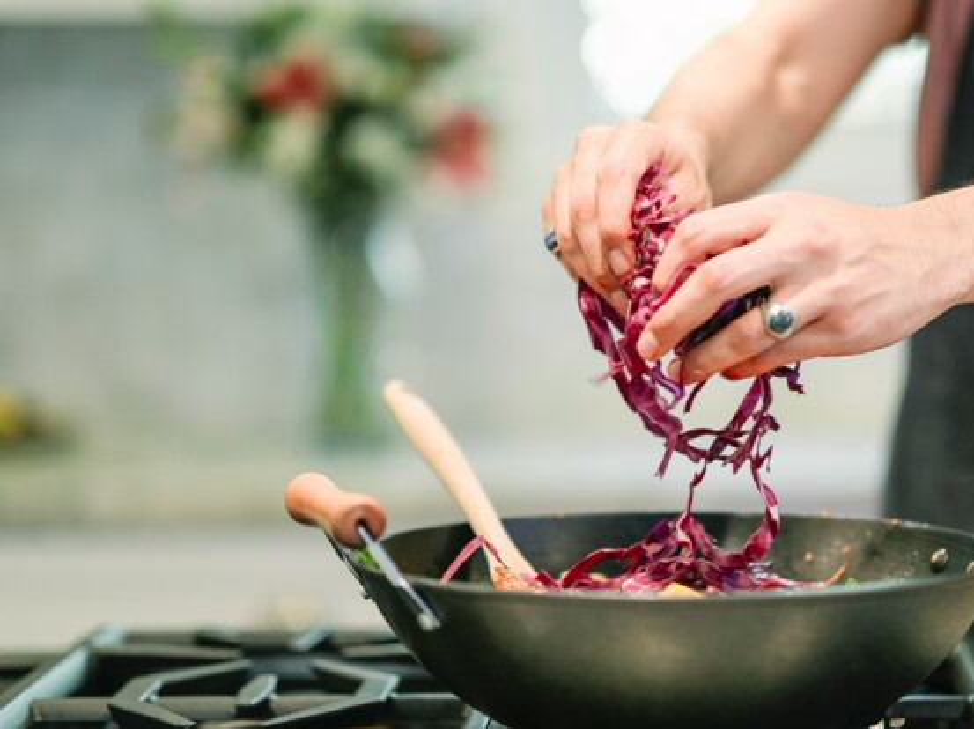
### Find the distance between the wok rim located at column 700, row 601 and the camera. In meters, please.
1.02 m

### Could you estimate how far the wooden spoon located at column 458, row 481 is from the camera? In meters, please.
1.29 m

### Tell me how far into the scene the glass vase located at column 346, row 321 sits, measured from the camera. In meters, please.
2.55 m

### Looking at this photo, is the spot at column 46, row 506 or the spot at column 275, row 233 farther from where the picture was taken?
The spot at column 275, row 233

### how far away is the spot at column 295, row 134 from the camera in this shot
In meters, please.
2.46 m

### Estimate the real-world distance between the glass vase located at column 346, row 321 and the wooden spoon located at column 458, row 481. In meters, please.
1.28 m

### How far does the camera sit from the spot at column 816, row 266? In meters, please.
1.12 m

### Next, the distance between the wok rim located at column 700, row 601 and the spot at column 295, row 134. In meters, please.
1.53 m

